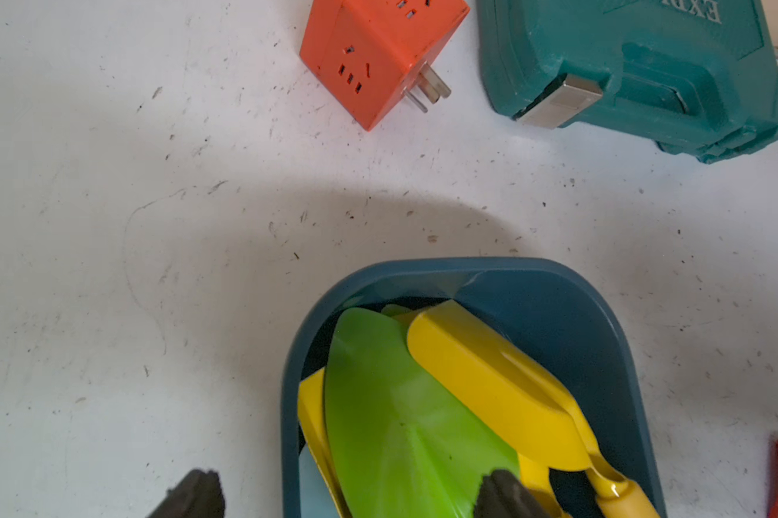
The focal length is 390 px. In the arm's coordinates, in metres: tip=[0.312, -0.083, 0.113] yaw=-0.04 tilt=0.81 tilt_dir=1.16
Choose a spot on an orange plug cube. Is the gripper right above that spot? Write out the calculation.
Orange plug cube: at (381, 24)
Where the gripper would land: (299, 453)
Offset right in the image ≈ 0.030 m
Offset up in the image ≈ 0.175 m
Image right, in the arm's axes = (cos(yaw), sin(yaw)) = (cos(-0.04), sin(-0.04)) = (0.999, -0.040)
Image up, in the arm's axes = (-sin(yaw), cos(yaw)) = (0.040, 0.999)
Move = offset right * image right + offset up * image up = 0.030 * (0.999, -0.040) + 0.175 * (0.040, 0.999) = (0.037, 0.174) m
Target = tip + move = (0.312, -0.083) + (0.037, 0.174) = (0.349, 0.091) m
Distance to move = sqrt(0.037^2 + 0.174^2) = 0.178 m
Lined up (within 0.02 m)? 0.178 >= 0.02, so no
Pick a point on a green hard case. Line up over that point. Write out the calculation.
Green hard case: at (631, 24)
Where the gripper would land: (299, 453)
Offset right in the image ≈ 0.212 m
Offset up in the image ≈ 0.236 m
Image right, in the arm's axes = (cos(yaw), sin(yaw)) = (cos(-0.04), sin(-0.04)) = (0.999, -0.040)
Image up, in the arm's axes = (-sin(yaw), cos(yaw)) = (0.040, 0.999)
Move = offset right * image right + offset up * image up = 0.212 * (0.999, -0.040) + 0.236 * (0.040, 0.999) = (0.221, 0.227) m
Target = tip + move = (0.312, -0.083) + (0.221, 0.227) = (0.533, 0.144) m
Distance to move = sqrt(0.221^2 + 0.227^2) = 0.317 m
Lined up already (within 0.02 m)? 0.317 >= 0.02, so no
